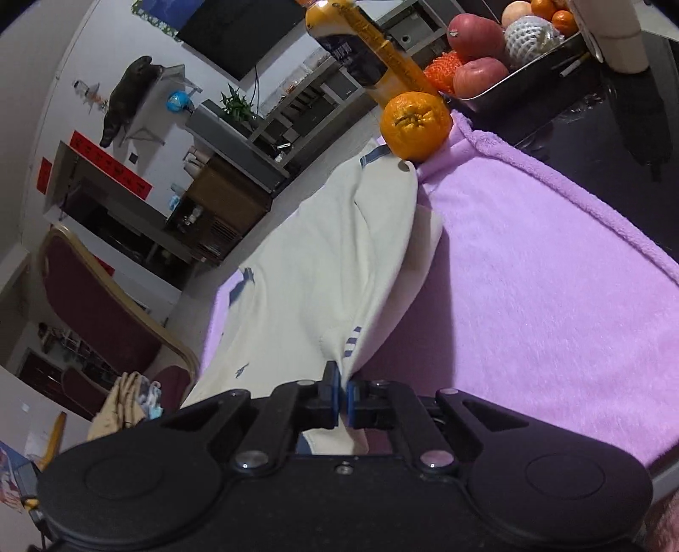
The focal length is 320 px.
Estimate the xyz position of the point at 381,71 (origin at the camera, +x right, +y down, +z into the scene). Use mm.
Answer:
(49, -309, 359)

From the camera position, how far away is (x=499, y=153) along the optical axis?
0.941 feet

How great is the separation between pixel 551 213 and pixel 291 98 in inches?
87.12

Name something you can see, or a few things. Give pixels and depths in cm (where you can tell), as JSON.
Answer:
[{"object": "juice bottle", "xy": [364, 51], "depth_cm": 33.5}, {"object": "sweatshirt", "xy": [322, 271]}, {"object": "towel", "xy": [530, 276], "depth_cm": 20.8}]

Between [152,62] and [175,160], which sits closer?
[152,62]

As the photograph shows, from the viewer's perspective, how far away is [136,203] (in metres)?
2.669

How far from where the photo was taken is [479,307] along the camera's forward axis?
0.754 ft

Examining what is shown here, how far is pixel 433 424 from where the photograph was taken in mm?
71

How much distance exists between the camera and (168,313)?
11.485ft

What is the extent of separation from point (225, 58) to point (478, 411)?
103.63 inches

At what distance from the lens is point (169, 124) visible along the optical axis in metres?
2.048

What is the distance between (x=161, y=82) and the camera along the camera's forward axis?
5.380ft

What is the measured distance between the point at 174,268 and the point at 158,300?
1.954ft

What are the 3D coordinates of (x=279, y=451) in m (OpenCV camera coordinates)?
(-0.014, 0.033, 0.059)

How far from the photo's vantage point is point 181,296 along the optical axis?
339.8cm

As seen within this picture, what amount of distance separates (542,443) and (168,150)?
2960 millimetres

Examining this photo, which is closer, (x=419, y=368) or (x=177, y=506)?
(x=177, y=506)

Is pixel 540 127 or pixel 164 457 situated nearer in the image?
pixel 164 457
